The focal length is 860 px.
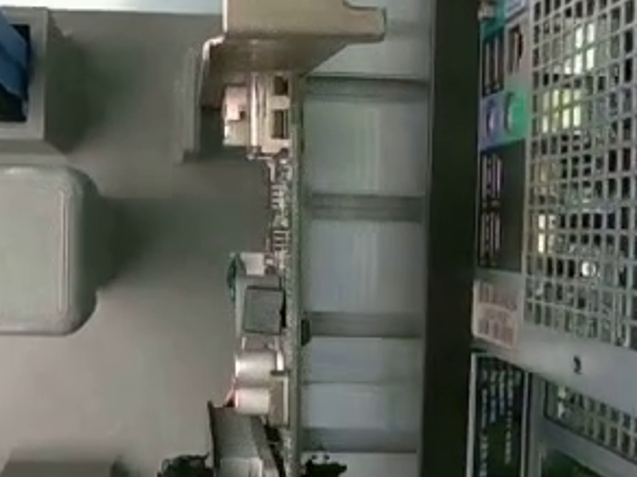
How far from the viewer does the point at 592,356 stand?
0.21 meters

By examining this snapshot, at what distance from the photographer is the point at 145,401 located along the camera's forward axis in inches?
11.09

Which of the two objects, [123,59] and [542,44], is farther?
[123,59]

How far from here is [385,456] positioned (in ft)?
0.98

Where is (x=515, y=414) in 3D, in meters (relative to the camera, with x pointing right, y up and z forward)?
(0.062, -0.057, 0.285)

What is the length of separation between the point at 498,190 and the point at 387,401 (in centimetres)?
8.3

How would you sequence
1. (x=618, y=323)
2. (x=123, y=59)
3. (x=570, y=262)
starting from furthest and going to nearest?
(x=123, y=59), (x=570, y=262), (x=618, y=323)

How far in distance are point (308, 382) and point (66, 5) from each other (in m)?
0.15

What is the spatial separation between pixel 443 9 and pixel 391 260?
0.08 m

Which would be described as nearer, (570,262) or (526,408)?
(570,262)

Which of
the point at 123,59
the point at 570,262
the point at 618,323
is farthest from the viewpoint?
the point at 123,59

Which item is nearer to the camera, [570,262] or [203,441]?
[570,262]

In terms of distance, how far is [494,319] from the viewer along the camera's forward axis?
267 mm

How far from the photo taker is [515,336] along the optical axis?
9.86 inches

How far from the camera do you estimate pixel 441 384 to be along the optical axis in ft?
0.94

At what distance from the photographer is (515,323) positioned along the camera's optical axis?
25.1 cm

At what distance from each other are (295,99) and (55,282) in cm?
5.1

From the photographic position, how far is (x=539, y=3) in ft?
0.79

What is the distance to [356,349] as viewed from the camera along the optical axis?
29.6cm

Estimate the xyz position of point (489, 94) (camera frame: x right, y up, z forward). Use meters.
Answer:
(0.052, 0.045, 0.276)

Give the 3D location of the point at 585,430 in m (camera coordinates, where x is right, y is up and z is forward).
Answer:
(0.065, -0.048, 0.222)

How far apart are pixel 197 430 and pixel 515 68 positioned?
151 mm
